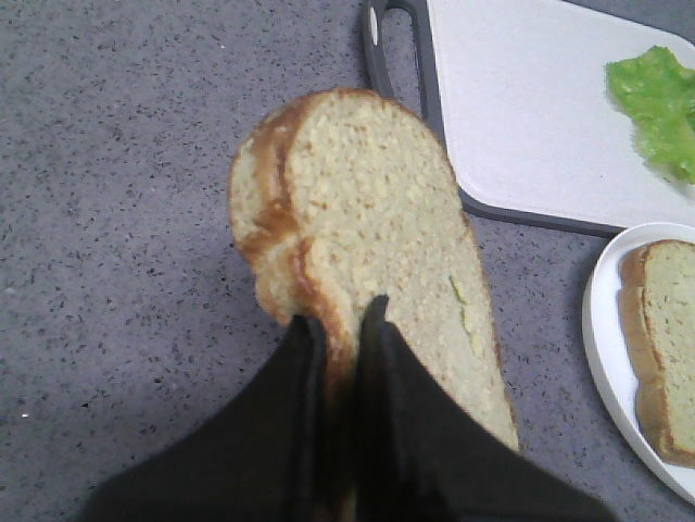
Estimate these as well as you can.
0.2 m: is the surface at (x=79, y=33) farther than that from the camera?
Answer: Yes
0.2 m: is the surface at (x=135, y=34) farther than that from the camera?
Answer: Yes
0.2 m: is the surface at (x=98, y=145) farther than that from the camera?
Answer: Yes
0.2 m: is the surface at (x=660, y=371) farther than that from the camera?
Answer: Yes
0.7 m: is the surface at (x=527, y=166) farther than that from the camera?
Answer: No
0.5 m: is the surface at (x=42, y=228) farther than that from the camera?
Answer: No
